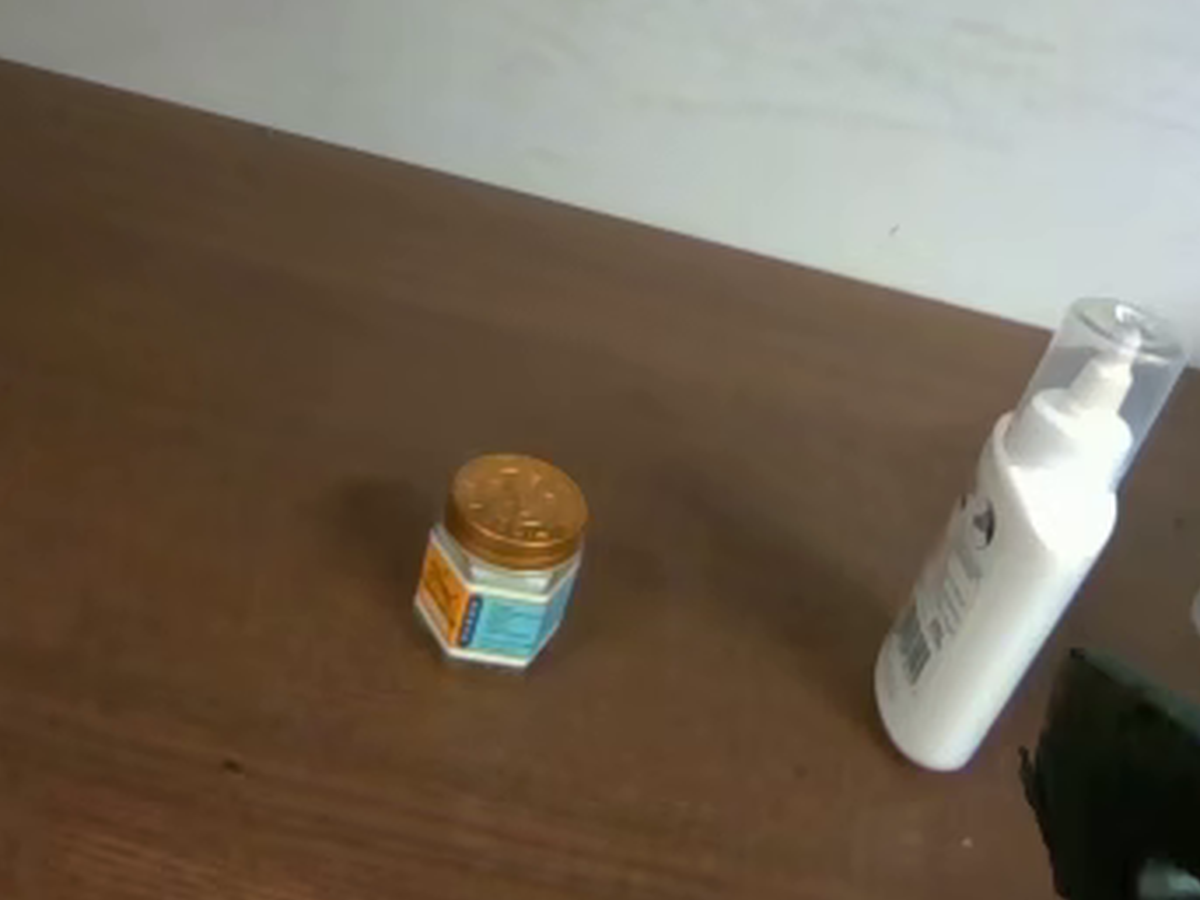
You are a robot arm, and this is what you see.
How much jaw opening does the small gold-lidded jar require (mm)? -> 40 mm
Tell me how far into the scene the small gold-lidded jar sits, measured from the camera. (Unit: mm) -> 302 mm
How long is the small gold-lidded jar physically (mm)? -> 57 mm
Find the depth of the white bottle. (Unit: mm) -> 281 mm
